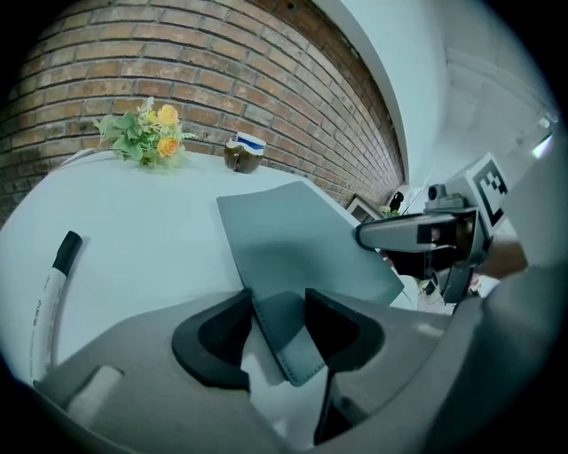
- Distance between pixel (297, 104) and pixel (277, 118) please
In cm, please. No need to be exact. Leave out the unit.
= 11
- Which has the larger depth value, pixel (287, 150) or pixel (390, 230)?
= pixel (287, 150)
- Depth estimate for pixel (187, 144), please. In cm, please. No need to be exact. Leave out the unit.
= 36
